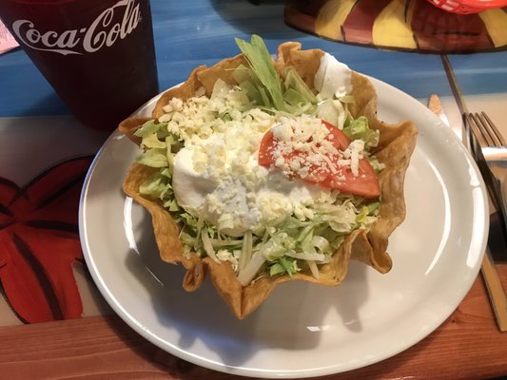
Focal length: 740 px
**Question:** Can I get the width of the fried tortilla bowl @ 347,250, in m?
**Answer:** Around 0.173 metres across.

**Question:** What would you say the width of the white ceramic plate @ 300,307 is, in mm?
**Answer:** Around 261 millimetres, I'd say.

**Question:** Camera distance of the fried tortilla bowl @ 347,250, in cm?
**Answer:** 46.2 centimetres.

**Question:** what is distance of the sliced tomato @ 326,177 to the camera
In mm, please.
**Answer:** I'd say 479 millimetres.

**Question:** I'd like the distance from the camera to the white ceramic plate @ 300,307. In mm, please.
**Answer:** I'd say 506 millimetres.

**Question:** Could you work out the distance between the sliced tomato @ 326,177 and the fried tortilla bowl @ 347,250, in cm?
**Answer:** My estimate is 5.0 centimetres.

